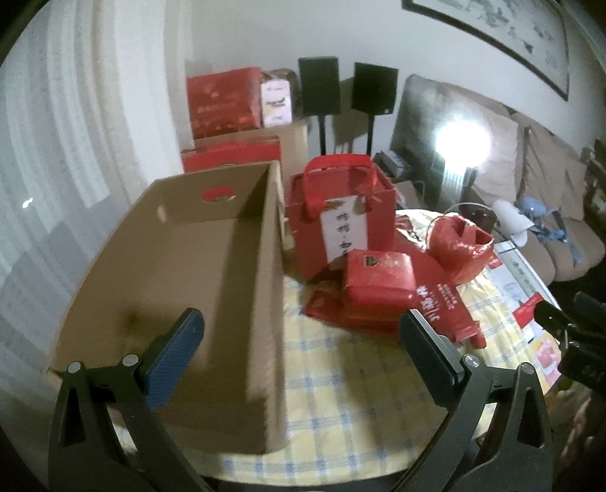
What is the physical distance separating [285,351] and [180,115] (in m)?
0.704

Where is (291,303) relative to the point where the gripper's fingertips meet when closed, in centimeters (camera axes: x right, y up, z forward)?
(-1.2, -4.3, 16.8)

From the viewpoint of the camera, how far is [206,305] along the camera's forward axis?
0.293 meters

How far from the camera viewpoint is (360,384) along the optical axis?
21.2 centimetres

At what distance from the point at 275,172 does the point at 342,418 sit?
1.084 ft

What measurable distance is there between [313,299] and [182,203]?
308 mm

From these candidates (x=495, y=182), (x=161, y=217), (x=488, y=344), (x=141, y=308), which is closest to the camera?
(x=488, y=344)

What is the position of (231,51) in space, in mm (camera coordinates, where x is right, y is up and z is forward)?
(-291, 796, 691)

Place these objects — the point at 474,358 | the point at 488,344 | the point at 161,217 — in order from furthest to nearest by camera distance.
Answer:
1. the point at 161,217
2. the point at 488,344
3. the point at 474,358

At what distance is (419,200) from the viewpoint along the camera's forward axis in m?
0.811

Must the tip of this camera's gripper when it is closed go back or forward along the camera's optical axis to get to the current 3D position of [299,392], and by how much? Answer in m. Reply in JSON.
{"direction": "forward", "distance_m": 0.080}

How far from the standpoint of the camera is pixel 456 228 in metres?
0.287

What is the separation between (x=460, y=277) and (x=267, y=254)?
0.270m

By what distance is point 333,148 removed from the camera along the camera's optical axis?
1112 mm

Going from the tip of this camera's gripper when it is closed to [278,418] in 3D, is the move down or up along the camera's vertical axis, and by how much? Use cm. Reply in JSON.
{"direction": "down", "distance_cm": 9.9}

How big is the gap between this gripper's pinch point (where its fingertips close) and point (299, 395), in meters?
0.145

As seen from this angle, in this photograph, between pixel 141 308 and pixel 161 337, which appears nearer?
pixel 161 337

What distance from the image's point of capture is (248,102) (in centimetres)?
60.2

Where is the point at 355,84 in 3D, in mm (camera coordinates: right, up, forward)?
(225, 661, 792)

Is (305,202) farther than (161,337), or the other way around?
(305,202)

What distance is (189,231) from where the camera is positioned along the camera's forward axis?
0.418 m

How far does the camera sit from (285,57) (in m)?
0.756

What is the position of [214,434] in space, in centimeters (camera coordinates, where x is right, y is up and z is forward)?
(-8.9, -19.5, 16.7)

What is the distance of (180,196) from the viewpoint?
39.5cm

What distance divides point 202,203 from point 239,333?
266mm

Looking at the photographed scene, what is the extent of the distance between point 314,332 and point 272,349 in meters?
0.127

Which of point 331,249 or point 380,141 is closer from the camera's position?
point 331,249
